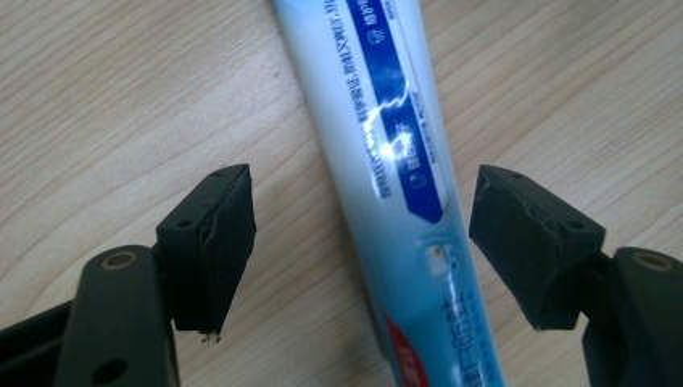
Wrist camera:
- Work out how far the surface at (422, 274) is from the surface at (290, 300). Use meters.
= 0.06
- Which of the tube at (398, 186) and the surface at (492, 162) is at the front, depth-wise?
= tube at (398, 186)
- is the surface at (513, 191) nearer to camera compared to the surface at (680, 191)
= Yes
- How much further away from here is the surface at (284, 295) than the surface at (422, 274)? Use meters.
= 0.03
